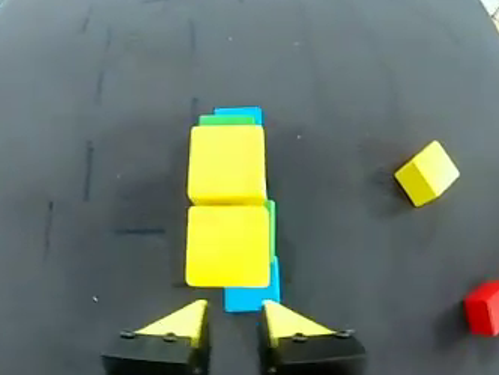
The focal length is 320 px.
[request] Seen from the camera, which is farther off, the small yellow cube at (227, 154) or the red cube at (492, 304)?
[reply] the red cube
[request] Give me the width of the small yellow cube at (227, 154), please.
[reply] 0.029 m
